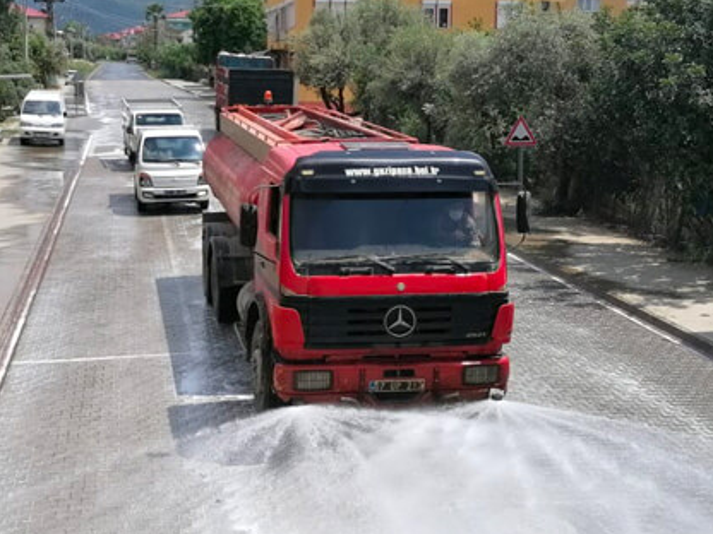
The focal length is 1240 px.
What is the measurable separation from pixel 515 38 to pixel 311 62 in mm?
25075

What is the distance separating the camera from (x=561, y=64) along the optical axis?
91.9 feet

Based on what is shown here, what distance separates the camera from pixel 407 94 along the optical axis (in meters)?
41.1

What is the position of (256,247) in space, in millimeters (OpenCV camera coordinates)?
(-1013, -199, 12639)

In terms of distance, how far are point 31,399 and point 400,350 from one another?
14.8ft

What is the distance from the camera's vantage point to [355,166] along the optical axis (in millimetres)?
11321

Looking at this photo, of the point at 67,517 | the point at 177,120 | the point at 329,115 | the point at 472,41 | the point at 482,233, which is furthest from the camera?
the point at 177,120

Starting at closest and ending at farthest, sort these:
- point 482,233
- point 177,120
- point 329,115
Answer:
point 482,233, point 329,115, point 177,120

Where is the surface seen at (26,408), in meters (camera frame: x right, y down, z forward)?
(-3.40, 1.46, 12.95)

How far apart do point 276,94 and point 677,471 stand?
23.3 metres

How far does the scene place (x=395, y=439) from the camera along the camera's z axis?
35.0ft

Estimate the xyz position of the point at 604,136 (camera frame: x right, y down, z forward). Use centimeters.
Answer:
(534, -283, 2663)

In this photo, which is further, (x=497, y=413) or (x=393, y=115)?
(x=393, y=115)

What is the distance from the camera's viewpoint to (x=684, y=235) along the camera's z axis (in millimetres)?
23295

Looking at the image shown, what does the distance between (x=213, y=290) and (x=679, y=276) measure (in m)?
8.22

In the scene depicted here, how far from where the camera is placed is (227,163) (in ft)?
56.3

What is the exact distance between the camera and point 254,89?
3156 centimetres

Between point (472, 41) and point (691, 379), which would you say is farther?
point (472, 41)

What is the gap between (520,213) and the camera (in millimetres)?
12830

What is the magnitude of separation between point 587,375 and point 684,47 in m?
8.88

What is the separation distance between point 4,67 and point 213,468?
58.2 m

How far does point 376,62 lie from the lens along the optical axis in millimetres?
48145

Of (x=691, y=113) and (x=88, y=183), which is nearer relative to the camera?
(x=691, y=113)
